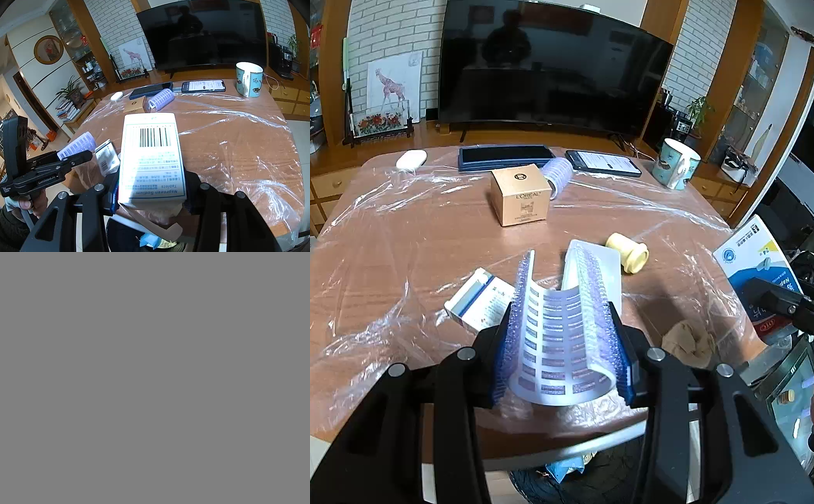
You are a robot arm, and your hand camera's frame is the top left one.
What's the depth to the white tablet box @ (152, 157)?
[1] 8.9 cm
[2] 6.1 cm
[1] 8.9 cm
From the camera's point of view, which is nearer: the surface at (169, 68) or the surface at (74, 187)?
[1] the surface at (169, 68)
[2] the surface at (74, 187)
[2] the surface at (74, 187)
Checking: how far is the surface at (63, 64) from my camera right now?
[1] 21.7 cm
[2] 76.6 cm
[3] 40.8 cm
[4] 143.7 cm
[4] 143.7 cm
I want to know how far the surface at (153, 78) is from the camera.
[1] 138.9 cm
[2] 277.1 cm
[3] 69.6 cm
[1] 138.9 cm
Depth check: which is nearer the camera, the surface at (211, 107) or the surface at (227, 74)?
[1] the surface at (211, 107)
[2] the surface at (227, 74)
[1] the surface at (211, 107)
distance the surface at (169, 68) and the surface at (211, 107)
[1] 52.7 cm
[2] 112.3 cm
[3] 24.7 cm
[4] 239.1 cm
[2] 112.3 cm
